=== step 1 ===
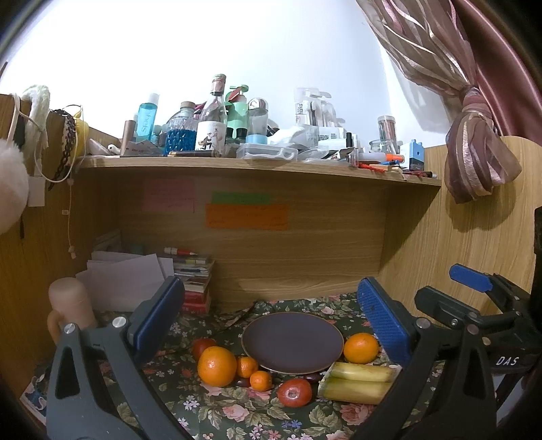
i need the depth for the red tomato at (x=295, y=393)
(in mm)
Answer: approximately 200 millimetres
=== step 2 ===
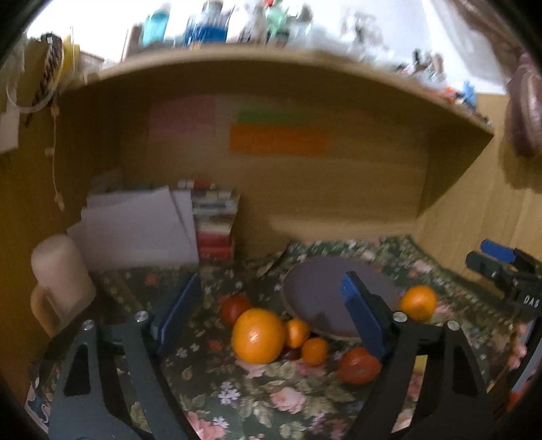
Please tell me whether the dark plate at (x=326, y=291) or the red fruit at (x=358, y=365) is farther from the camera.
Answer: the dark plate
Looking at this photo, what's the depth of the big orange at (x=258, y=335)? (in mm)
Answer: approximately 190 millimetres
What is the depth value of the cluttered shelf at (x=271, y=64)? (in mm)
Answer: approximately 187 millimetres
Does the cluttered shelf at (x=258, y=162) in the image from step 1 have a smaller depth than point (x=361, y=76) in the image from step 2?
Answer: no
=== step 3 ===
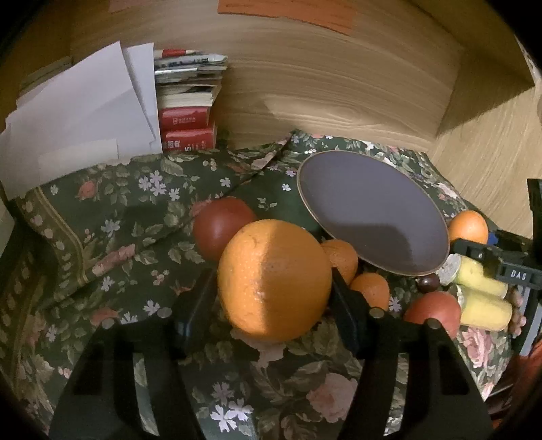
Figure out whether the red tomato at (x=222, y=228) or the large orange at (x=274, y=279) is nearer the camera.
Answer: the large orange
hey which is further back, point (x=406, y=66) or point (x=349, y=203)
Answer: point (x=406, y=66)
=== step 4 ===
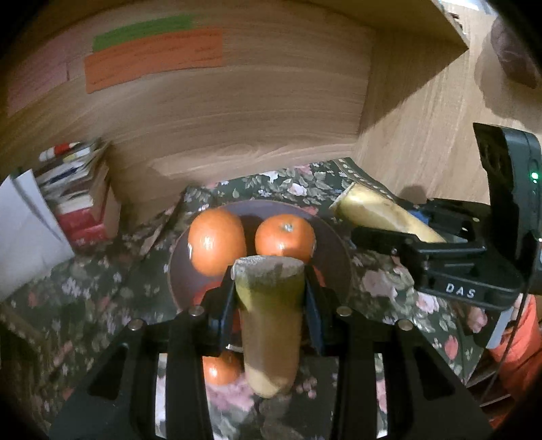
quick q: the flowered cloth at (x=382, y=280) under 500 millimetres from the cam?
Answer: yes
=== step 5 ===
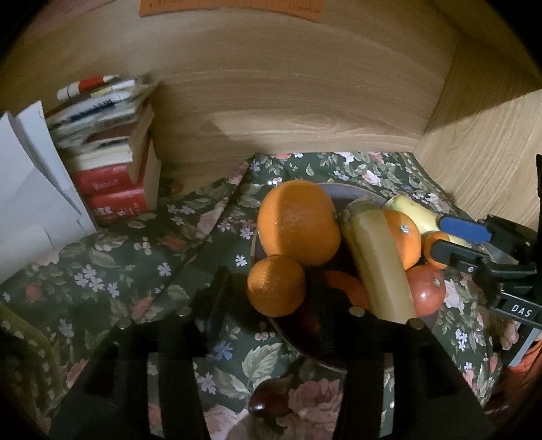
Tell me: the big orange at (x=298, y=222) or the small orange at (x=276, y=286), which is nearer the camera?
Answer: the small orange
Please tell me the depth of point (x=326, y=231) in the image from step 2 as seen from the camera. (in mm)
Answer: approximately 498 millimetres
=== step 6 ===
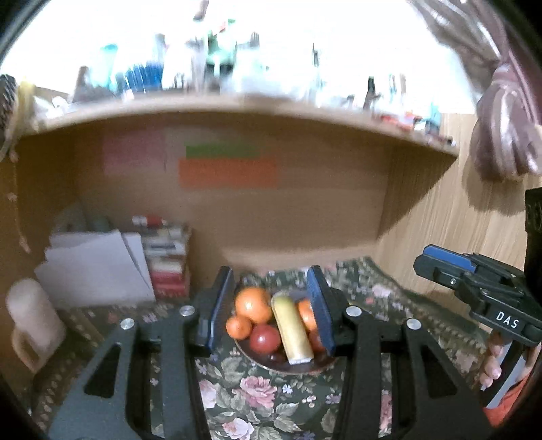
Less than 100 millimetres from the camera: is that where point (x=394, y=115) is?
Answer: no
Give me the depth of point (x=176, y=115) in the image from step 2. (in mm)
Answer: approximately 358 millimetres
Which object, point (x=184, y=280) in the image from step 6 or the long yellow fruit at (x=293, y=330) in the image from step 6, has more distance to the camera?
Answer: point (x=184, y=280) in the image from step 6
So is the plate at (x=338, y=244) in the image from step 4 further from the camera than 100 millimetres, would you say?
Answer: yes
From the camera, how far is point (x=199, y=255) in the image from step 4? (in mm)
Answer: approximately 172 millimetres
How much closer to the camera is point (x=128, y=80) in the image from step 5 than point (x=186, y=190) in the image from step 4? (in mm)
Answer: 185 millimetres
